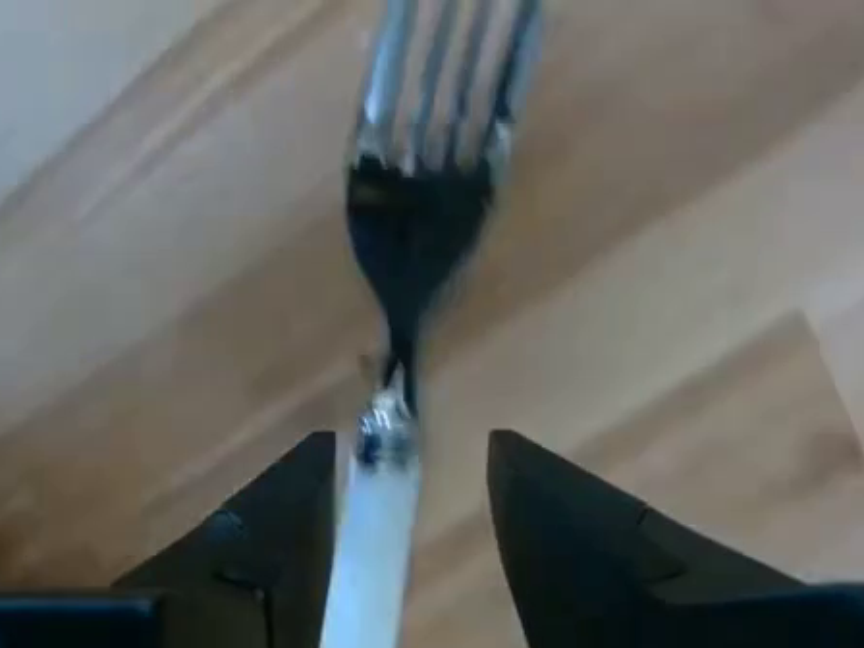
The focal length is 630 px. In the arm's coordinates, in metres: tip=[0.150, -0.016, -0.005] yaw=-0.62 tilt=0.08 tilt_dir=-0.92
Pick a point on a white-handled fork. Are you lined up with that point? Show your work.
White-handled fork: pixel (367, 550)
Spot straight below the gripper: (414, 448)
Gap right in the image ≈ -0.009 m
Gap up in the image ≈ -0.022 m
Image right, in the arm's axes = (cos(yaw), sin(yaw)) = (cos(-0.62), sin(-0.62)) = (0.814, -0.581)
Image up, in the arm's axes = (-sin(yaw), cos(yaw)) = (0.581, 0.814)
Move = gap right × image right + gap up × image up = -0.009 × (0.814, -0.581) + (-0.022) × (0.581, 0.814) = (-0.020, -0.013) m
Target = tip + move = (0.150, -0.016) + (-0.020, -0.013) = (0.130, -0.029) m
Distance to move = √((-0.020)² + (-0.013)²) = 0.024 m
Lined up (within 0.02 m)? 0.024 ≥ 0.02, so no
